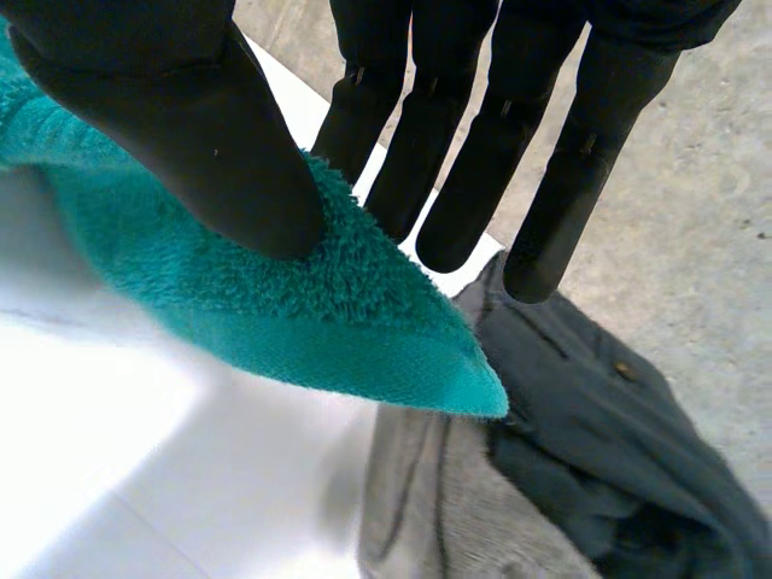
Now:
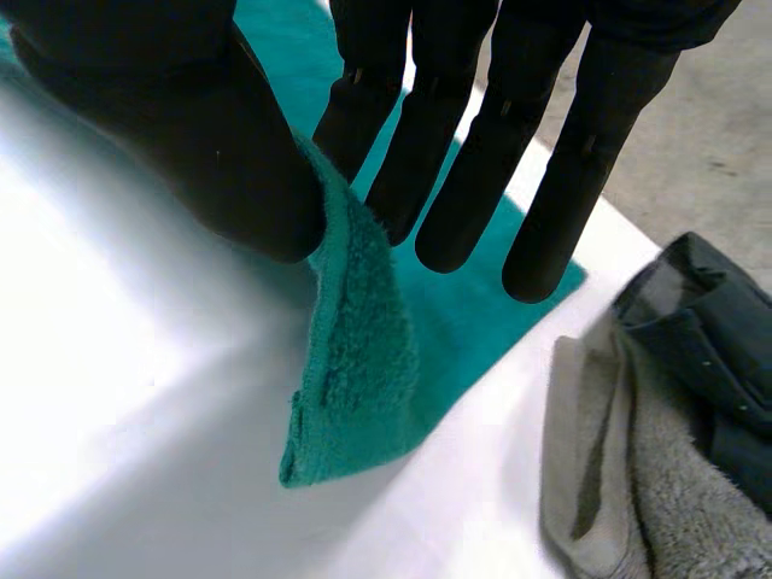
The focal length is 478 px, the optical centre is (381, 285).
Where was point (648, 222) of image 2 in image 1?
[494, 226]
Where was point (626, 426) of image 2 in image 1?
[441, 440]
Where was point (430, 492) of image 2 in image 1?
[245, 540]
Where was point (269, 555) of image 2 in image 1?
out of view
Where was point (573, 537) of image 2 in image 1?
[382, 557]
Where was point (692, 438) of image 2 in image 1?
[486, 448]
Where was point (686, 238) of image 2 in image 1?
[497, 257]
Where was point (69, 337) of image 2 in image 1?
out of view
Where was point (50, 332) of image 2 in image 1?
out of view
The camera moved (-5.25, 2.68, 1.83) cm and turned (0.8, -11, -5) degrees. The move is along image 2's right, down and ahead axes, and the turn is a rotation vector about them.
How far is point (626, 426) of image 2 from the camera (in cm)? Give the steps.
In image 1: (441, 440)
Lens distortion: small
With the camera's turn undone = (441, 440) rotated by (-0.8, 11, 5) degrees = (523, 463)
Parallax in x = 523 - 626 = -103 px
Pixels from centre = 523 - 381 = 142 px
Depth = (focal length · move right - pixels from centre · move ahead) / parallax = (478 · (-5.25) - 142 · 1.83) / (-103) = (-2509.5 - 259.86) / (-103) = -2769.36 / (-103) = 26.9 cm
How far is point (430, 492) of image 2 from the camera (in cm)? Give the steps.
In image 1: (245, 540)
Lens distortion: small
With the camera's turn undone = (245, 540) rotated by (-0.8, 11, 5) degrees = (318, 530)
Parallax in x = 318 - 430 = -112 px
Pixels from centre = 318 - 381 = -63 px
Depth = (focal length · move right - pixels from centre · move ahead) / parallax = (478 · (-5.25) - (-63) · 1.83) / (-112) = (-2509.5 - (-115.29)) / (-112) = -2394.21 / (-112) = 21.4 cm
